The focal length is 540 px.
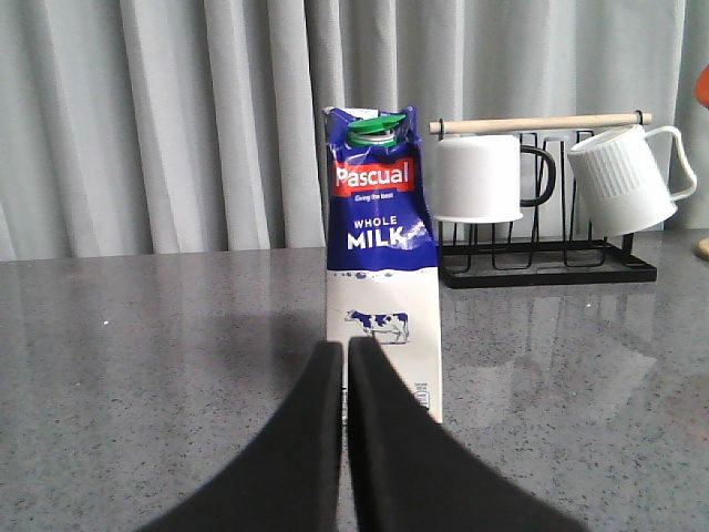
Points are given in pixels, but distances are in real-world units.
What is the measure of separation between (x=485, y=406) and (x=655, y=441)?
0.326 feet

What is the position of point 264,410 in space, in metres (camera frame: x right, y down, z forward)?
(-0.061, 0.114, 0.367)

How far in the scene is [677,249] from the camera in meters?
0.70

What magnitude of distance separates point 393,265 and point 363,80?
52.4 cm

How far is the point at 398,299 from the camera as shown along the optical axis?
0.32m

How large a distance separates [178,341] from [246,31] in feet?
1.44

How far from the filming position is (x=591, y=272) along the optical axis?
1.940ft

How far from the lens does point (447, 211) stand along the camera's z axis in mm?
572

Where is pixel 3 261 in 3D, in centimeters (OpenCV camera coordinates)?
(-49.6, 2.8, 77.4)

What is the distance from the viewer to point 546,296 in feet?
1.84

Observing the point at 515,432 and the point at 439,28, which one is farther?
the point at 439,28

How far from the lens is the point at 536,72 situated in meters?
0.74

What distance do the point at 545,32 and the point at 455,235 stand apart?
29.4 centimetres

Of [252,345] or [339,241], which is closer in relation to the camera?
[339,241]

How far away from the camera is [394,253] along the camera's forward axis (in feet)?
1.04

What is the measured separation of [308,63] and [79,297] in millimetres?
403

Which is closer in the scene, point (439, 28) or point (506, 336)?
point (506, 336)

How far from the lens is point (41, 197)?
2.511ft

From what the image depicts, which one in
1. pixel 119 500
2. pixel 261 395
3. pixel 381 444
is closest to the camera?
pixel 381 444

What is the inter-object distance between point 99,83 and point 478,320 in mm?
585

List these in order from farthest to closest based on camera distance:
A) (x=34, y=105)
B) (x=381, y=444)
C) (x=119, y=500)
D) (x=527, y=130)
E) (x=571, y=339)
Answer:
1. (x=34, y=105)
2. (x=527, y=130)
3. (x=571, y=339)
4. (x=119, y=500)
5. (x=381, y=444)

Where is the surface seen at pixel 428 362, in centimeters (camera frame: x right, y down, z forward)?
(4.5, 7.5, 33.4)

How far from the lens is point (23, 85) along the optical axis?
726 millimetres
